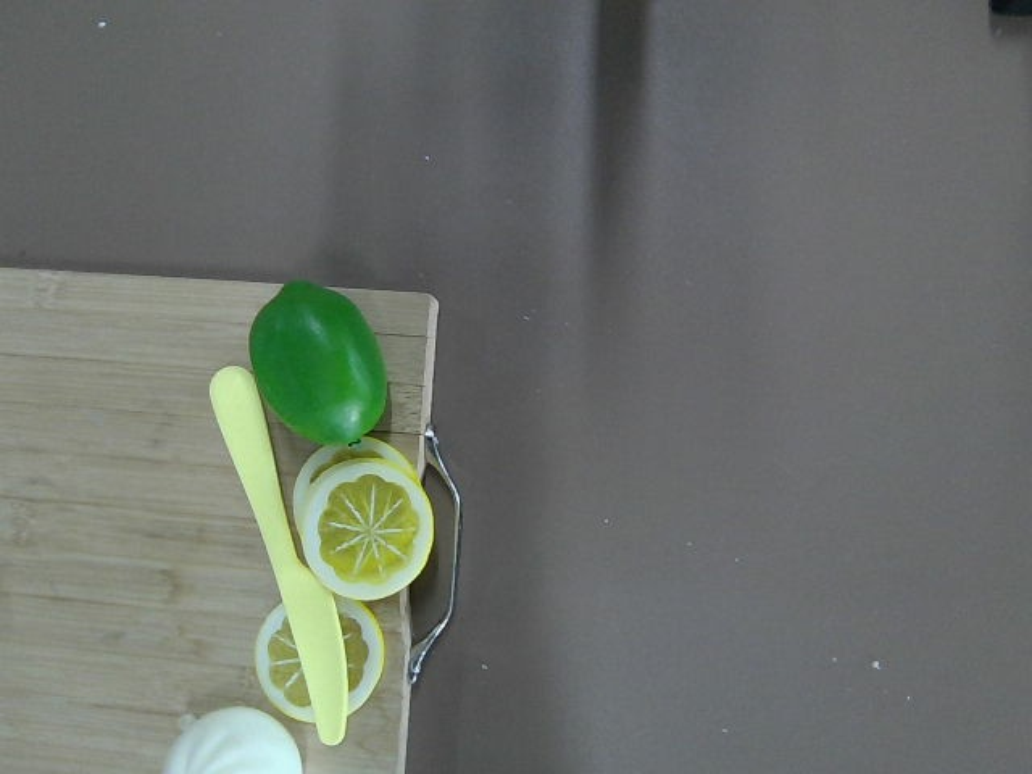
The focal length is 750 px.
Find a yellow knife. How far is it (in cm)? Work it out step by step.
Location: (281, 547)
Endpoints: (229, 368), (346, 728)
Apparent span = √((346 - 229)² + (728 - 368)²) = 379 px
Actual span ≈ 16.8 cm
Depth = focal length · actual span / apparent span = 750 · 16.8 / 379 = 33.2 cm
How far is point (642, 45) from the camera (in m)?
0.356
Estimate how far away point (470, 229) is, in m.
0.356
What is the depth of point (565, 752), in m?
0.340
